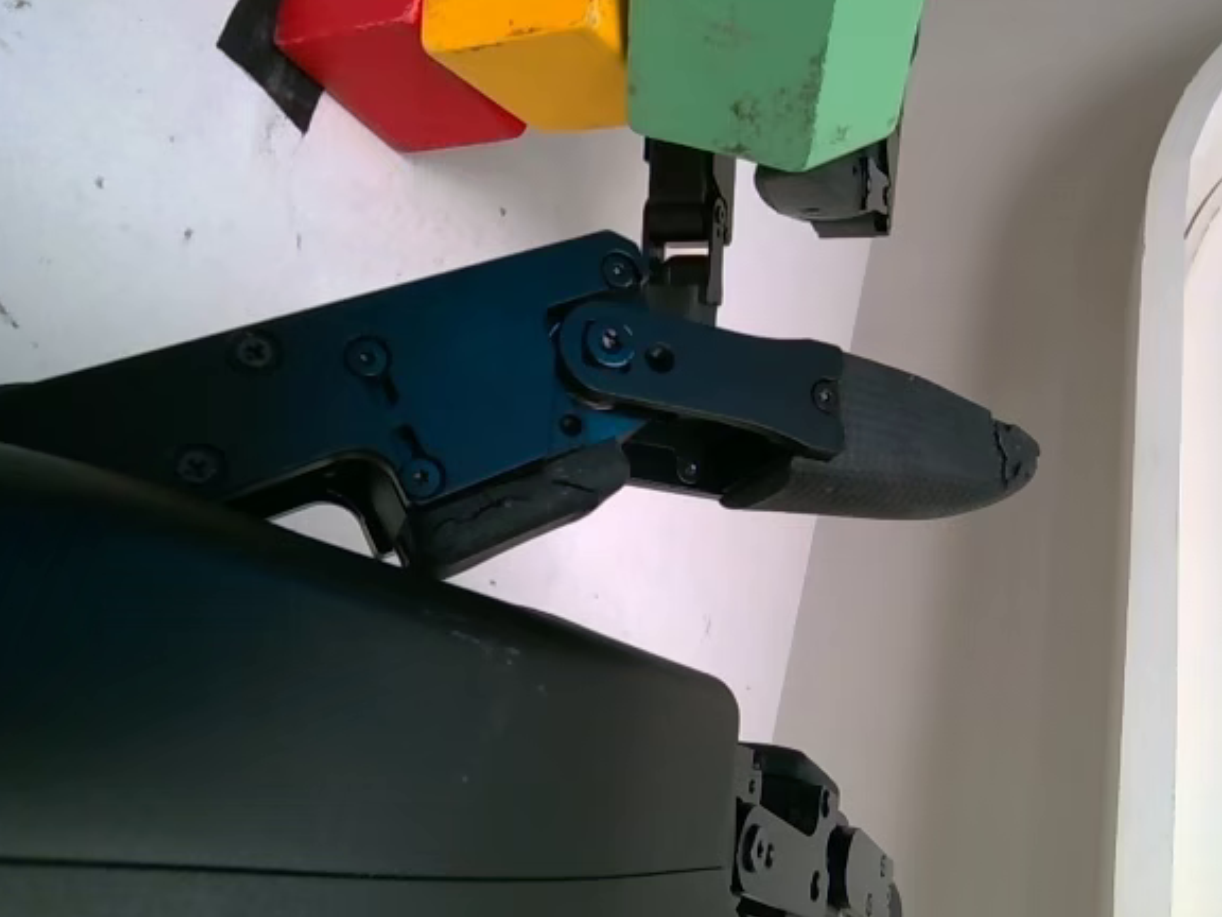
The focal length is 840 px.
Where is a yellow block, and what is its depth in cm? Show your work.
Location: (533, 37)
Endpoints: (427, 49), (624, 49)
Span in the image = 624 - 427 = 197 px
Real span ≈ 4.7 cm
Depth = focal length × real span / span in the image = 840 × 4.7 / 197 = 20.0 cm
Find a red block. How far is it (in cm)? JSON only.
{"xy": [348, 22], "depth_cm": 20.0}
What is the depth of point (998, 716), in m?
0.84
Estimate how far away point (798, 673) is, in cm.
91.4
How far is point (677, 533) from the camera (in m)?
0.49
